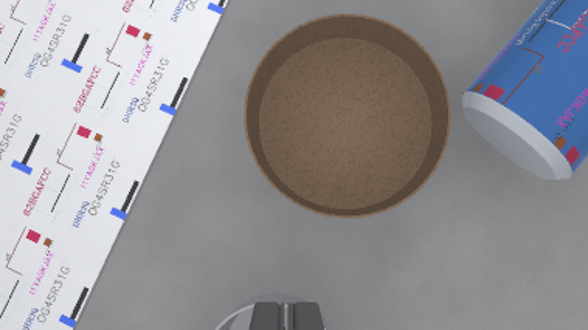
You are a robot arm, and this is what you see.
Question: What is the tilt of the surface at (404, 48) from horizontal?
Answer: roughly 86 deg

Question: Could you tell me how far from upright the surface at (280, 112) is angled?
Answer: roughly 90 deg

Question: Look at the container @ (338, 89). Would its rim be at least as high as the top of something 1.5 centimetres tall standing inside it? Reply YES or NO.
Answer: YES

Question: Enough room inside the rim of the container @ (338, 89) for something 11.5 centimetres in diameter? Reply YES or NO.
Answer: NO

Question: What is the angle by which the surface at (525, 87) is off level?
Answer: roughly 27 deg

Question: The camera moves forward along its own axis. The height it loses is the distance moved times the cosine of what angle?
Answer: roughly 4 deg

